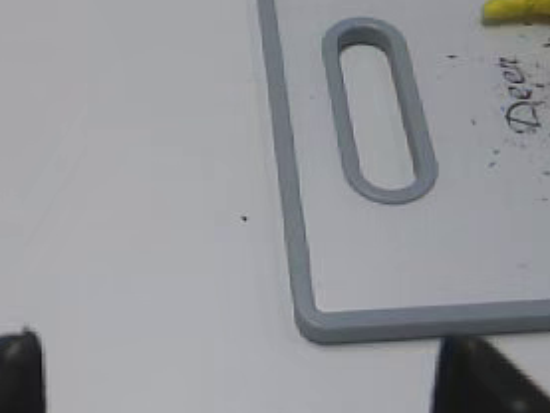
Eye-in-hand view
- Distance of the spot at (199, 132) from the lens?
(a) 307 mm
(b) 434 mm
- (b)
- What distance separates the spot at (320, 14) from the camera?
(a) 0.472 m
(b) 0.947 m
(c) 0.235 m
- (a)
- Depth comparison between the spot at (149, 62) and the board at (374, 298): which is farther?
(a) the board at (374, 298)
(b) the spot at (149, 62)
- (b)
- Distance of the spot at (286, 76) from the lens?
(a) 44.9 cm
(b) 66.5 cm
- (a)
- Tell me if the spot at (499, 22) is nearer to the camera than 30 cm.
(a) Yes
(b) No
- (b)
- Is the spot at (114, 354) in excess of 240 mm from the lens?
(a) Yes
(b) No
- (a)
